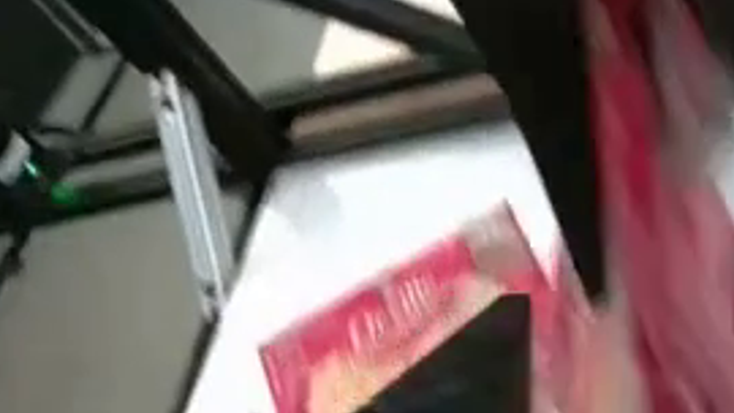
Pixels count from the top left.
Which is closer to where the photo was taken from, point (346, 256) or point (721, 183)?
Point (721, 183)
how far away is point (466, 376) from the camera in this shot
~8.0 cm
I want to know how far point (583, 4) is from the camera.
~10.7 cm
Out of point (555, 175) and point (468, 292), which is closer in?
Point (555, 175)
